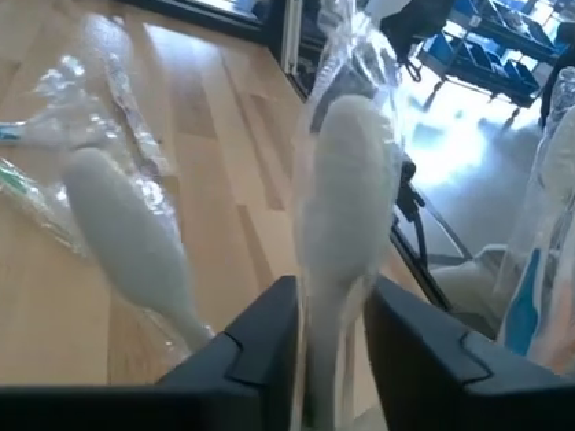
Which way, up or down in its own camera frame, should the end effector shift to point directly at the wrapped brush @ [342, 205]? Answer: up
